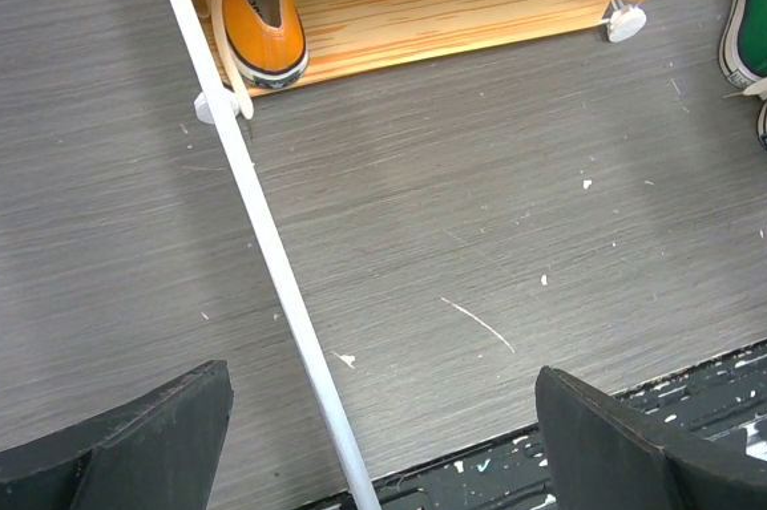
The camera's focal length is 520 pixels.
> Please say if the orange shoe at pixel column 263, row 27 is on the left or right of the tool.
Left, I think.
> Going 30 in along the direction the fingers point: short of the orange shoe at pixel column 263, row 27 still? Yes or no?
no
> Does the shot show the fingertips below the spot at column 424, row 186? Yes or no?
Yes.
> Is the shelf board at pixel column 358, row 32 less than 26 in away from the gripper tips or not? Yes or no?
yes
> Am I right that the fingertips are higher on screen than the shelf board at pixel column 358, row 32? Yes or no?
No.
